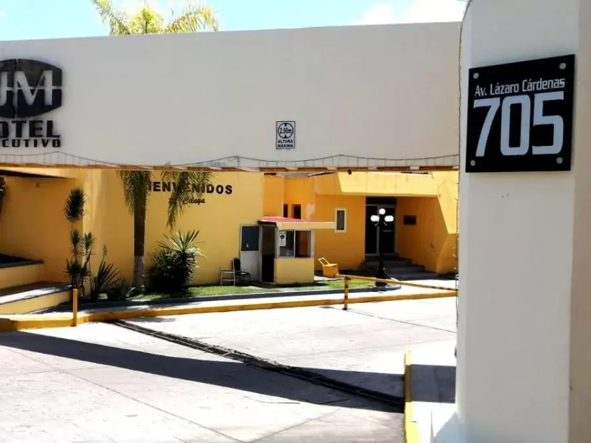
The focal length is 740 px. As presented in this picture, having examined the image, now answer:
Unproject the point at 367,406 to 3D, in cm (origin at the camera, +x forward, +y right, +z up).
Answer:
(957, 92, -237)

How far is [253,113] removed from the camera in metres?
12.4

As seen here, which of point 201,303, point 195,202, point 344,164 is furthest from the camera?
point 195,202

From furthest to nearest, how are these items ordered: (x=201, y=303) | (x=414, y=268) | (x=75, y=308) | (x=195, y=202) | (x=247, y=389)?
1. (x=414, y=268)
2. (x=195, y=202)
3. (x=201, y=303)
4. (x=75, y=308)
5. (x=247, y=389)

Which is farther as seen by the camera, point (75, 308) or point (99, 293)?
point (99, 293)

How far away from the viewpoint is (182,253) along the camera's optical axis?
21.2 metres

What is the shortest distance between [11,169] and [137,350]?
235 inches

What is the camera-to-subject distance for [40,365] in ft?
33.8

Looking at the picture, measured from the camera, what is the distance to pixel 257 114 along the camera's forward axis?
489 inches

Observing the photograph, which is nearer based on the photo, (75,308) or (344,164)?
(344,164)

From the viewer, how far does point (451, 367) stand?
11653 millimetres

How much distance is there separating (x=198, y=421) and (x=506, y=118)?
473cm

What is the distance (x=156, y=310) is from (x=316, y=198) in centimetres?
1334

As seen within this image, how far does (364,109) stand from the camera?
11989mm

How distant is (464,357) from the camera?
5.83 m

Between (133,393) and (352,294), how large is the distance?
1364cm

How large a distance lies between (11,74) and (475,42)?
10181 mm

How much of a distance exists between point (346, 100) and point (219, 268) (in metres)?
12.5

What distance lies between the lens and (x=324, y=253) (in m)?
29.6

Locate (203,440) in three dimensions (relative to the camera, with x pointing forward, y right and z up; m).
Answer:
(7.37, -0.92, -2.20)

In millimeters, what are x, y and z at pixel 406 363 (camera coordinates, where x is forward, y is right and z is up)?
(11722, 1731, -2226)

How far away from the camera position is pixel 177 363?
11509 mm

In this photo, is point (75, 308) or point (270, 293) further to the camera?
point (270, 293)
